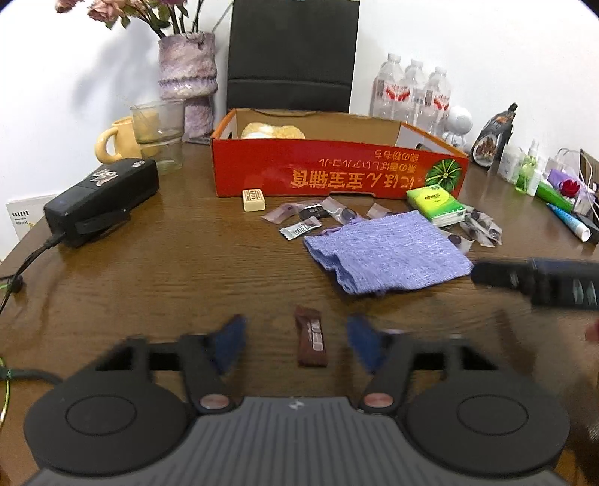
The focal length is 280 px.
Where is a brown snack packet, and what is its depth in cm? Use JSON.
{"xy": [311, 336], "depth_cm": 16.2}
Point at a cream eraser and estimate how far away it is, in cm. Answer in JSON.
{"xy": [254, 199], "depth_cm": 28.2}
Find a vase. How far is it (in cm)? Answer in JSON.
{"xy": [187, 78], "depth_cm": 43.9}
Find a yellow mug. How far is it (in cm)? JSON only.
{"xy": [115, 144], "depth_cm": 39.6}
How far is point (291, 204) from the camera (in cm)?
28.9
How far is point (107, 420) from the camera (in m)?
0.04
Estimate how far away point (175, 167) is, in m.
0.37
